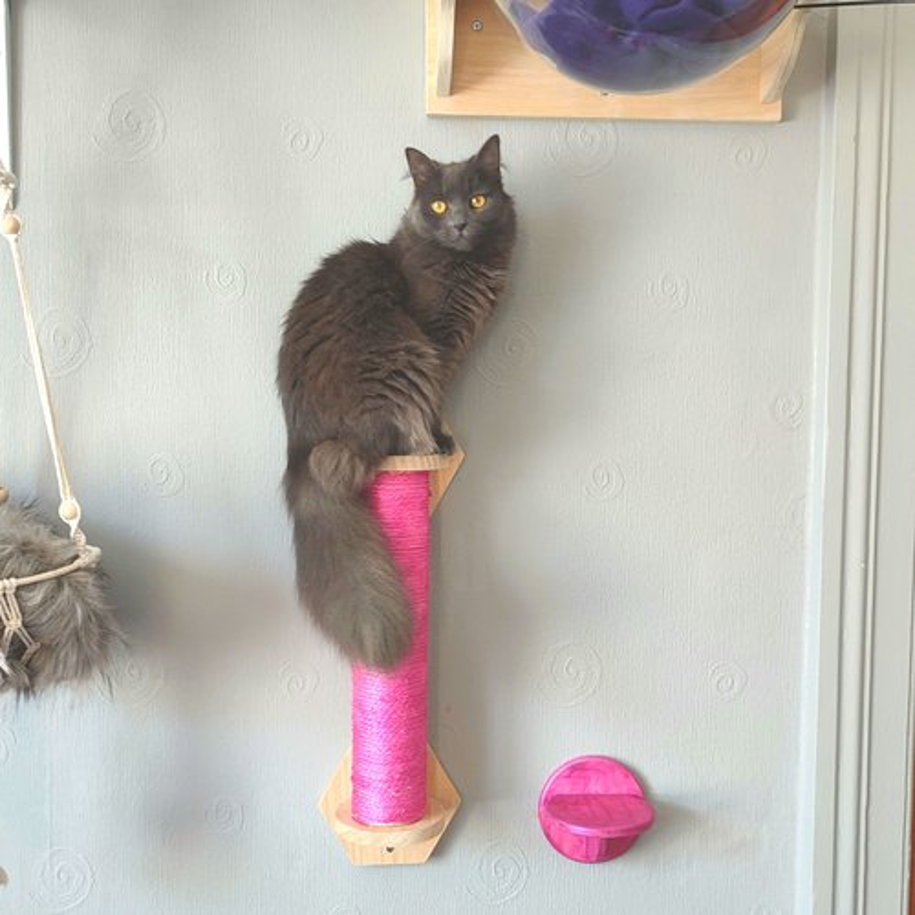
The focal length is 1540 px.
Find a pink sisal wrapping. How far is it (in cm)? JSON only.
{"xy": [399, 687], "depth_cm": 171.2}
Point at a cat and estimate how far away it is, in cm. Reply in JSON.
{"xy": [383, 385], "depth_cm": 167.8}
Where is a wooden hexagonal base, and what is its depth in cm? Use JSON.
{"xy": [390, 835], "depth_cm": 170.2}
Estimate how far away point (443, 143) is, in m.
1.786
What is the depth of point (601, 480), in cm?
182.8
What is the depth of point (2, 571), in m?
1.568
